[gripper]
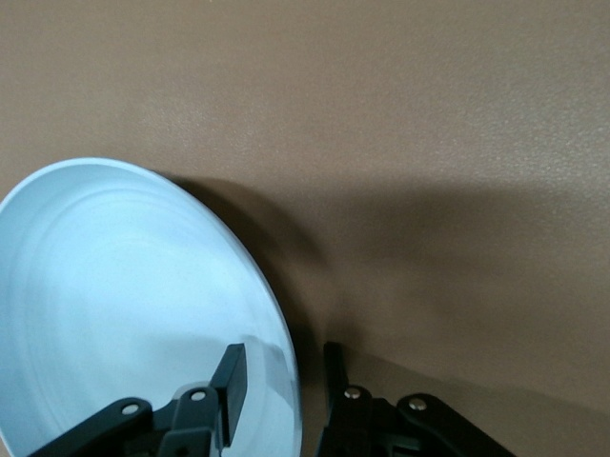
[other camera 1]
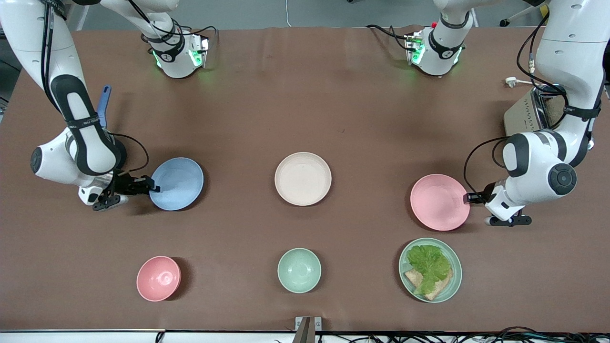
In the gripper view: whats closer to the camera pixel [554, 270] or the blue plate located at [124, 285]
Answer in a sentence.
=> Pixel [554, 270] and the blue plate located at [124, 285] differ in depth, and the closer of them is pixel [554, 270].
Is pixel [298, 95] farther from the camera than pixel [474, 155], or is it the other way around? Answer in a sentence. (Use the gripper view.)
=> Between pixel [298, 95] and pixel [474, 155], the object deeper in the scene is pixel [298, 95].
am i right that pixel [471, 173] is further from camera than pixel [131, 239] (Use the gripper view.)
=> No.
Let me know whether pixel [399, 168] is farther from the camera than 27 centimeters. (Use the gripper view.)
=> No.
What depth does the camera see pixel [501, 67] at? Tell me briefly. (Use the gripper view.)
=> The camera sees pixel [501, 67] at a depth of 11.8 centimeters.
